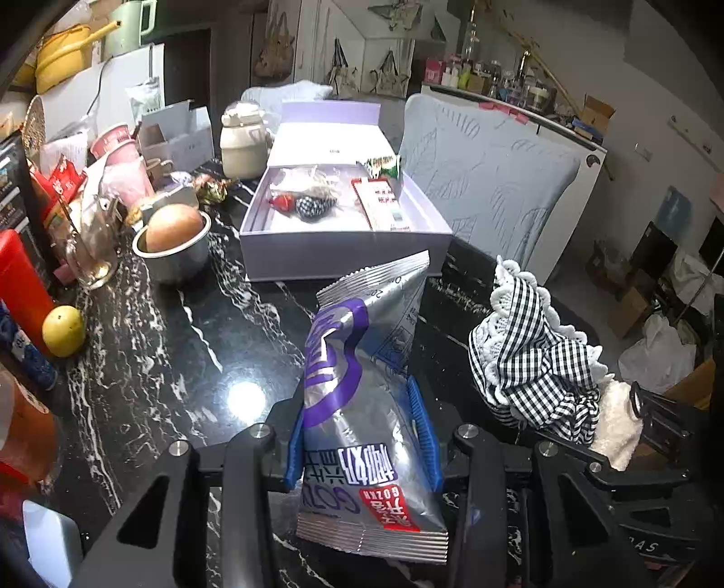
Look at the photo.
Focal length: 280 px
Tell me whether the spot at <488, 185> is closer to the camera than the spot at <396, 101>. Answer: yes
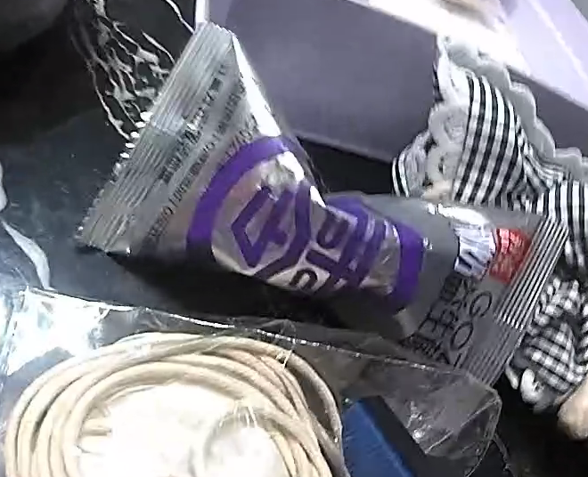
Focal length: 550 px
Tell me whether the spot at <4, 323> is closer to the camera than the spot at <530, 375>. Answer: yes
